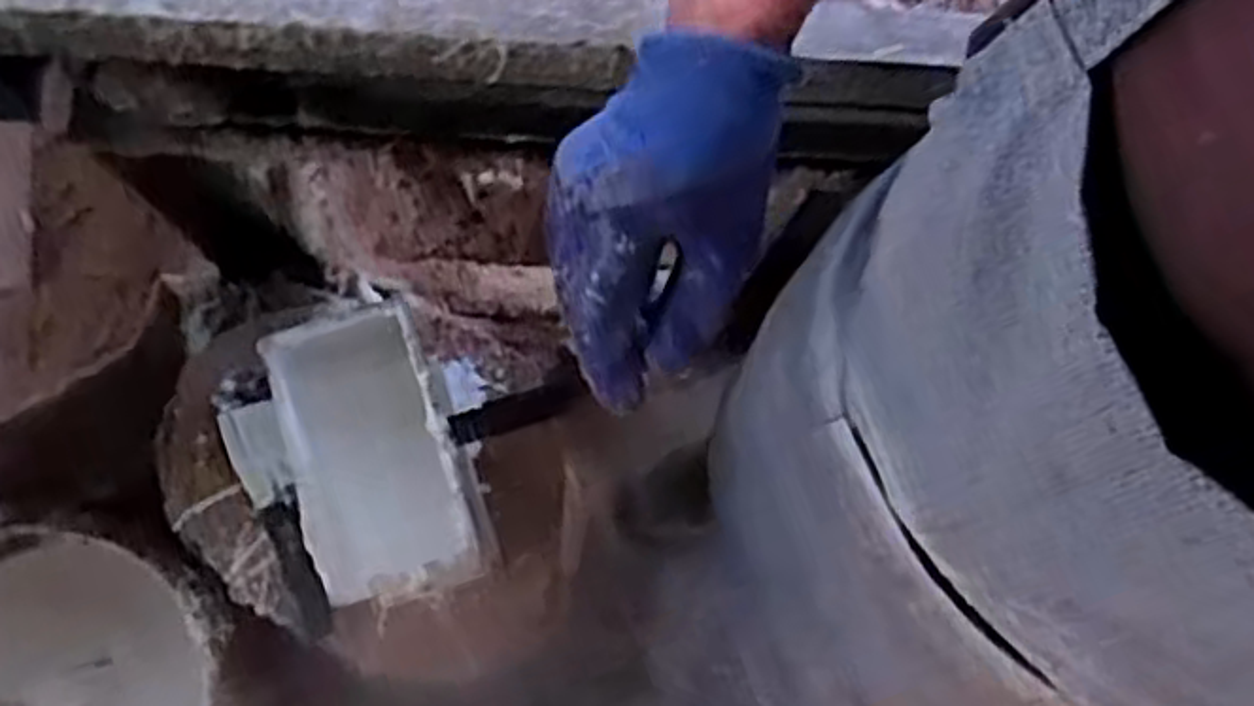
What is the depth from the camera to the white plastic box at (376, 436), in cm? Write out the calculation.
Opposite edges: (341, 315), (412, 593)
True size across the line of sight ≈ 19.5 cm
Size in the image = sqrt((412 - 341)^2 + (593 - 315)^2) = 287 px
Focal length ≈ 1120 px
Distance from the camera = focal length * true size / size in the image = 1120 * 19.5 / 287 = 76.1 cm
